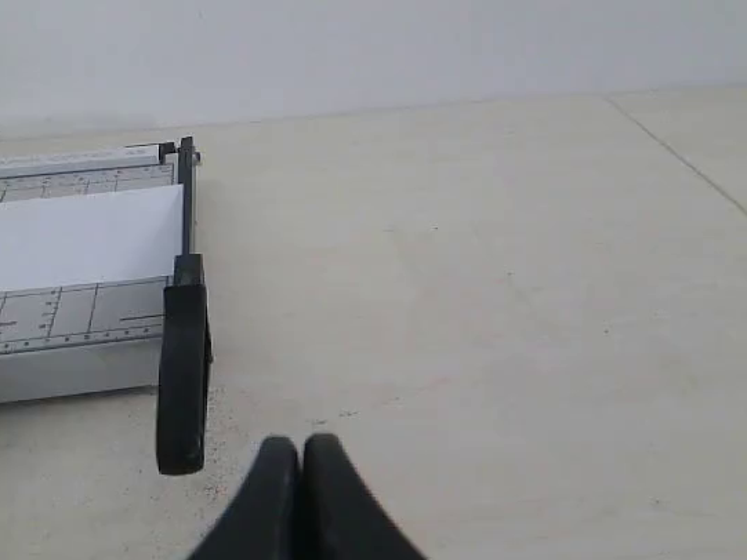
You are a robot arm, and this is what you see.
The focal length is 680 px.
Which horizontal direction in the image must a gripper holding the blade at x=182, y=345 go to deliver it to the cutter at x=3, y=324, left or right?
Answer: left
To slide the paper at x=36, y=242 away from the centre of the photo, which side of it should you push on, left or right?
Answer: right
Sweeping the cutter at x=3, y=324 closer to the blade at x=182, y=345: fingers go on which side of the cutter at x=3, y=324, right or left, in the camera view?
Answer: left
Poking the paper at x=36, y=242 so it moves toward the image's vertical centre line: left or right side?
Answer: left
